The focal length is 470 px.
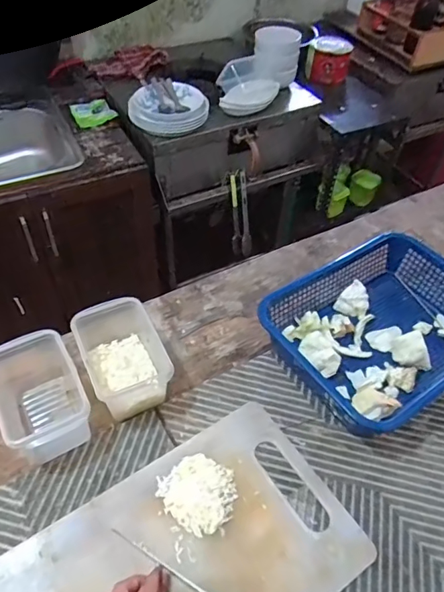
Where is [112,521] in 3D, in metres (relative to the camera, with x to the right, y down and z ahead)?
(-0.133, 0.274, 0.567)

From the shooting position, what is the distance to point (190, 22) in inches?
65.86

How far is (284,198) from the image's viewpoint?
161.4cm

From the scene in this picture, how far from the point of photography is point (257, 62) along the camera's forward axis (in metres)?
1.361

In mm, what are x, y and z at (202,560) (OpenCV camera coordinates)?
(-22, 309, 546)

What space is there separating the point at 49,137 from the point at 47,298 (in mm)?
488

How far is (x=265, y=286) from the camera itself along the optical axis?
0.845 metres

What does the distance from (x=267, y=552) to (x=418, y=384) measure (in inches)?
12.87

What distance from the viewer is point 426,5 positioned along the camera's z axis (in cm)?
143.5

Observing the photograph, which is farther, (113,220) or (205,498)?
(113,220)

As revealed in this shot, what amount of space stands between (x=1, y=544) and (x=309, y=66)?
158.1 cm

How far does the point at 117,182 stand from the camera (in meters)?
1.238

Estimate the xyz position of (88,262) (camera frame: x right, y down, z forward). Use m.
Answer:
(-0.380, -0.094, 1.324)

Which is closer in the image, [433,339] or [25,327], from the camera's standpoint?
[433,339]

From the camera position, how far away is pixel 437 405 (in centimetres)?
69.3

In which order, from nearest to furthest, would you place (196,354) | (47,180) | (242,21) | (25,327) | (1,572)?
(1,572) → (196,354) → (47,180) → (25,327) → (242,21)

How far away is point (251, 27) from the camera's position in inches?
68.40

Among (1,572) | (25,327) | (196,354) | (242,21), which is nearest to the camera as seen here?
(1,572)

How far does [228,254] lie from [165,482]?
3.290ft

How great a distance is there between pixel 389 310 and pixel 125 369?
45.8 centimetres

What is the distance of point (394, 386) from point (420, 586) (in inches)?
10.06

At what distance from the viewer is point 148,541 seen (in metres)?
0.556

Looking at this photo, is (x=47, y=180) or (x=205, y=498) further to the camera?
(x=47, y=180)
